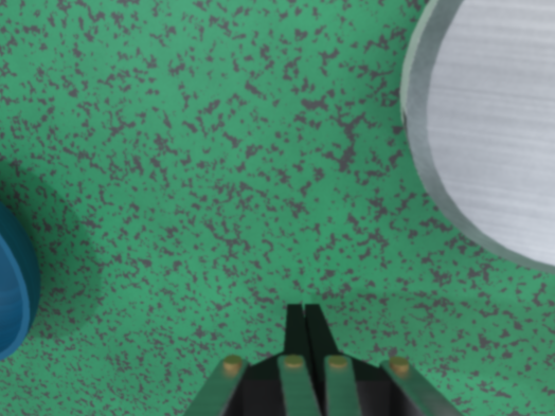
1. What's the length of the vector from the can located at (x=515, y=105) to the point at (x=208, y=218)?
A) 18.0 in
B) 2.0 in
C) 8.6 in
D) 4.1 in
D
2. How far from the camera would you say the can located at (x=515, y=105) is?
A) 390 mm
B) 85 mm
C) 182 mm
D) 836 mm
B
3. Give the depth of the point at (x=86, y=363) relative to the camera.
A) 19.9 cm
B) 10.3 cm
A
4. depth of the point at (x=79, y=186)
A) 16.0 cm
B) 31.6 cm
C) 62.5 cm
A
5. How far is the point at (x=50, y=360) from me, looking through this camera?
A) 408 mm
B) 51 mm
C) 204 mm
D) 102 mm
C
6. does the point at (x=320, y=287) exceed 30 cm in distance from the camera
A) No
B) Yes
A
